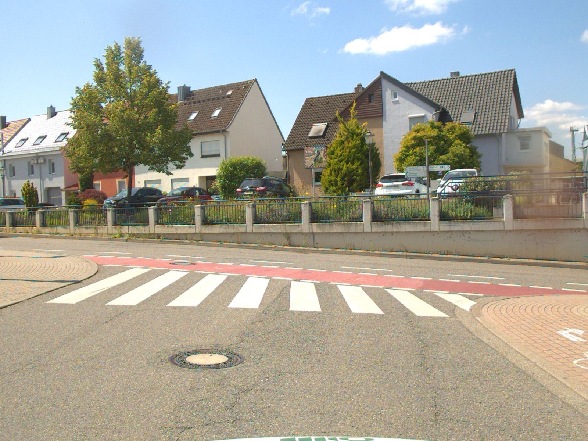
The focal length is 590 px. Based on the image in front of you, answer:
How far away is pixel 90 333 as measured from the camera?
744cm

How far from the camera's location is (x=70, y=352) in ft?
21.1

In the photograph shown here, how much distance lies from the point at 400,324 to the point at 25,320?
17.1 ft

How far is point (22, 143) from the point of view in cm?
7032

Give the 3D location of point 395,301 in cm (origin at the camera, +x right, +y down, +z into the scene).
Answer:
(185, 139, 1073)

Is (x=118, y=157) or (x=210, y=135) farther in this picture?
(x=210, y=135)

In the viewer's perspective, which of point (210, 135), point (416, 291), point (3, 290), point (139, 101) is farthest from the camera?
point (210, 135)

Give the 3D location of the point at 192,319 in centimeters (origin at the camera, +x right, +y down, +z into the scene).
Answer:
(-141, 131, 821)

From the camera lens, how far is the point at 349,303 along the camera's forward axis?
33.4 feet

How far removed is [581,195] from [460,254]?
449cm

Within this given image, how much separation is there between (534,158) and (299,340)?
3755cm

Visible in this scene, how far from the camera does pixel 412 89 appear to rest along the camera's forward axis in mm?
42189

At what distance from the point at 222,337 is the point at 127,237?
2139 cm

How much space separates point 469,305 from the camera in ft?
33.8

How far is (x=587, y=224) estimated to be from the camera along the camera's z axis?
20.1m

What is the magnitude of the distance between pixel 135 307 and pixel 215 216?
660 inches

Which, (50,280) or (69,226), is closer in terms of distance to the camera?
(50,280)

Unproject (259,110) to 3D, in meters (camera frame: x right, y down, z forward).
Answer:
(-3.23, -9.89, 55.81)

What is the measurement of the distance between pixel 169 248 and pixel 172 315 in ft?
48.6

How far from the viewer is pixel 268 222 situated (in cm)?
2475

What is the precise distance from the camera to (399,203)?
76.4 ft

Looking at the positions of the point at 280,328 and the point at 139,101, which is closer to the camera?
the point at 280,328

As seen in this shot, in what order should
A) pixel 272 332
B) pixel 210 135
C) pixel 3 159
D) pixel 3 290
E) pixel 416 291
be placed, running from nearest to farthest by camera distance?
pixel 272 332 → pixel 3 290 → pixel 416 291 → pixel 210 135 → pixel 3 159
